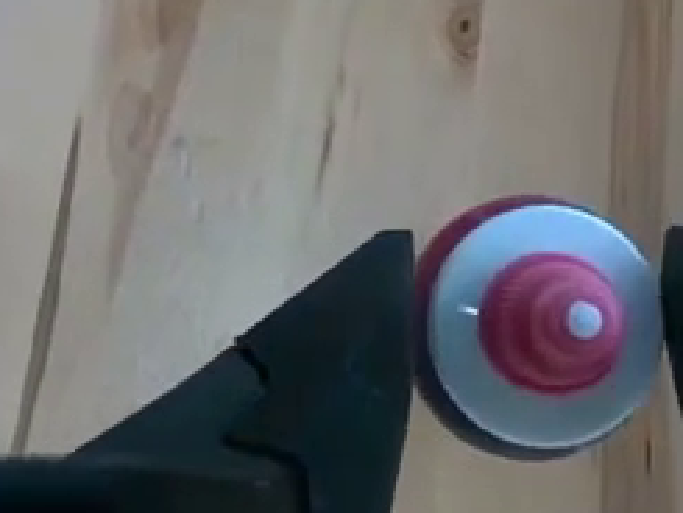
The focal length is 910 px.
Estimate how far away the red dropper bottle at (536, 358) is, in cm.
10.2
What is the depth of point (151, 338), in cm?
19.2
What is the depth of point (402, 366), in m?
0.10
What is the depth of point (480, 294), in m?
0.10
